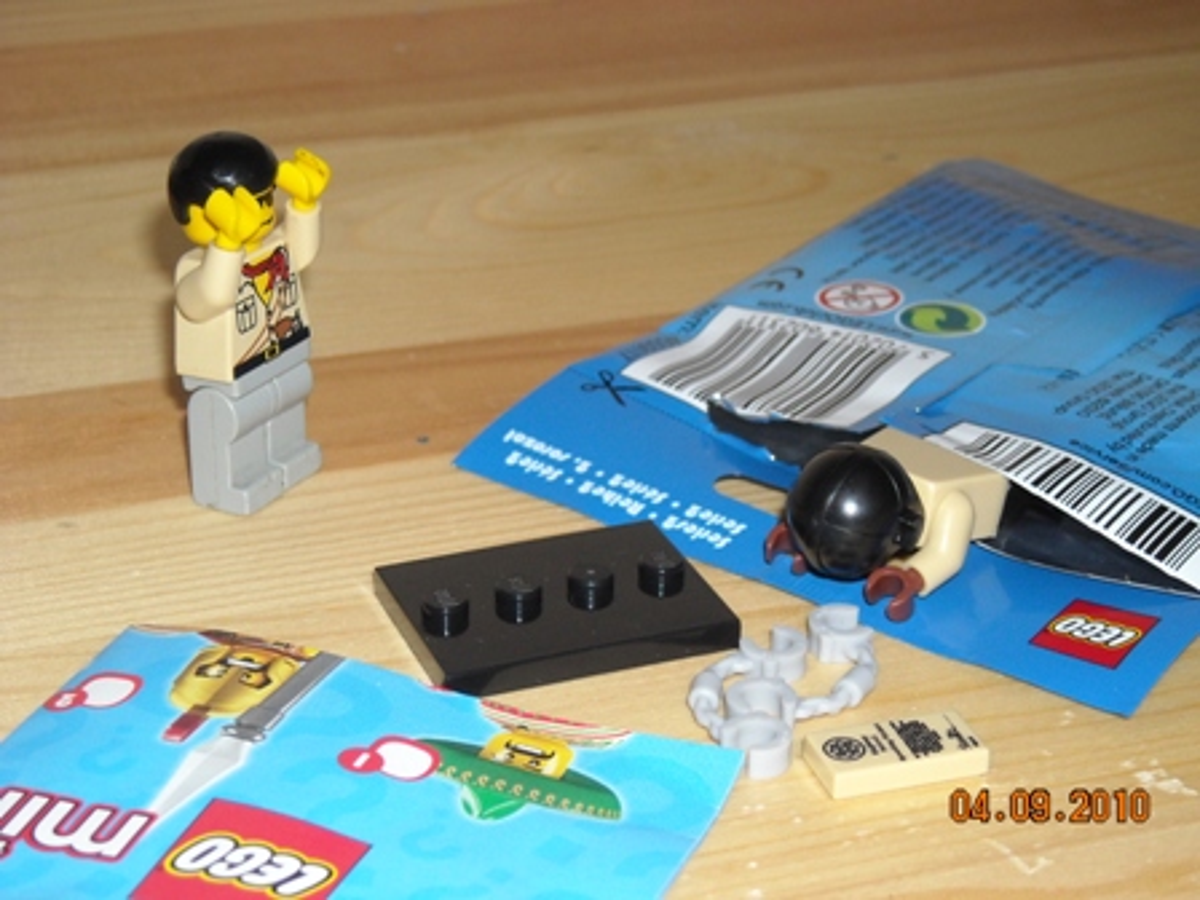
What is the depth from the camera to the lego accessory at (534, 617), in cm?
30.5
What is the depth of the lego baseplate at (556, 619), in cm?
30.5
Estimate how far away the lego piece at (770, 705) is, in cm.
29.2
